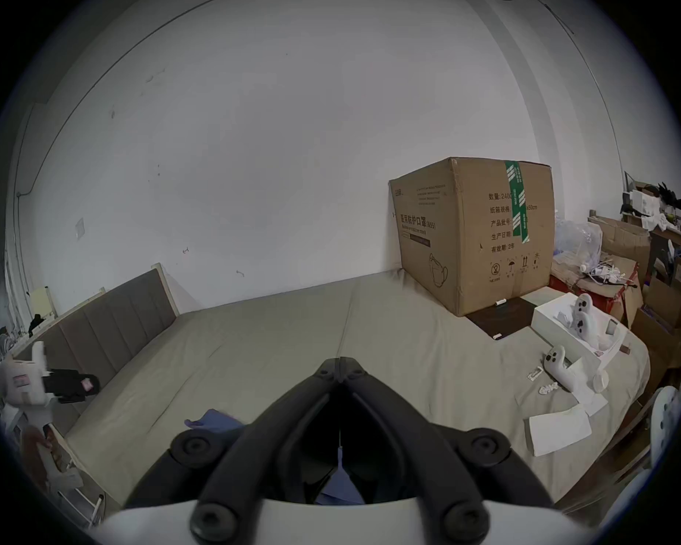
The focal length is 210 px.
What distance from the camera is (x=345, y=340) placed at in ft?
2.048

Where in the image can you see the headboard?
[111,328]

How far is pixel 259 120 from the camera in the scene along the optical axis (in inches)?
34.88

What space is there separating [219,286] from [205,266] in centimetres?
14.9

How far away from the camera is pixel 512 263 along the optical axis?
561 millimetres

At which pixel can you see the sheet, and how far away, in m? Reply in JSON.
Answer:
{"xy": [271, 336], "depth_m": 0.716}

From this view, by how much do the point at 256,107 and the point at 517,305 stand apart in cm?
151.5

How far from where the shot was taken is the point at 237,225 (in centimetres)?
104.5

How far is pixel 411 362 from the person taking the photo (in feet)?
1.558

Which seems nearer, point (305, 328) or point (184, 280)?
point (305, 328)

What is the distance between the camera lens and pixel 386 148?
0.989m

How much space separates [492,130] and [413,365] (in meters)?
1.542

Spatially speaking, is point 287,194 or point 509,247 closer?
point 509,247

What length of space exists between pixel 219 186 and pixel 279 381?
3.406 ft

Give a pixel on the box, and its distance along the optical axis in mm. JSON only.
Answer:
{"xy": [474, 235], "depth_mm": 533}

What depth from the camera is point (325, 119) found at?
91.9 cm

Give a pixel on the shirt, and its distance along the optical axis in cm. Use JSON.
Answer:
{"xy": [215, 418], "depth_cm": 35.9}

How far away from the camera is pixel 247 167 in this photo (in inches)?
37.80

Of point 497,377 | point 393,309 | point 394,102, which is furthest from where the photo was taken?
point 394,102

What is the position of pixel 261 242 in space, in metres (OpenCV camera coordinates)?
(-0.435, -0.164, 1.085)

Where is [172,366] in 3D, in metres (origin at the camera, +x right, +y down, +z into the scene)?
(-0.648, 0.362, 0.578)
